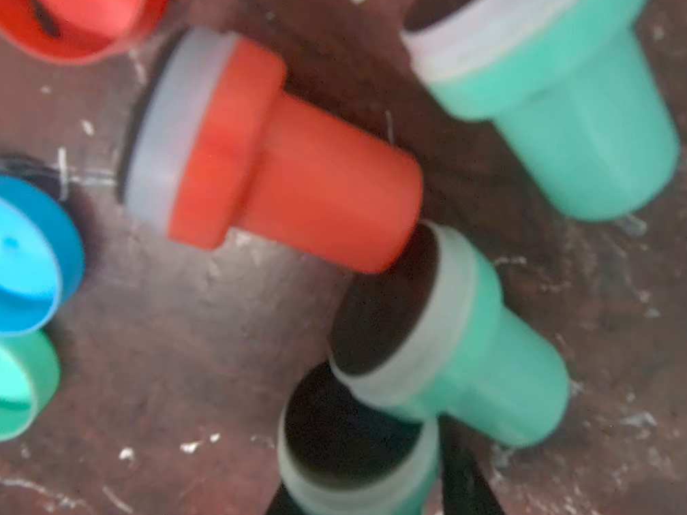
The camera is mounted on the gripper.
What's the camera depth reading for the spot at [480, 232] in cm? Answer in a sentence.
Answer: It's roughly 7.7 cm from the lens.
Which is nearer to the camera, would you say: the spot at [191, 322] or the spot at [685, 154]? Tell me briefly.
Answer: The spot at [685, 154], it seems.
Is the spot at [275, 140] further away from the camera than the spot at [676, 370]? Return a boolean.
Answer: False
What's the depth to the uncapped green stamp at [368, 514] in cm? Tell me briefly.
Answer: Looks like 7.0 cm.
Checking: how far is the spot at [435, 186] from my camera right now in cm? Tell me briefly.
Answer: 7.5 cm.
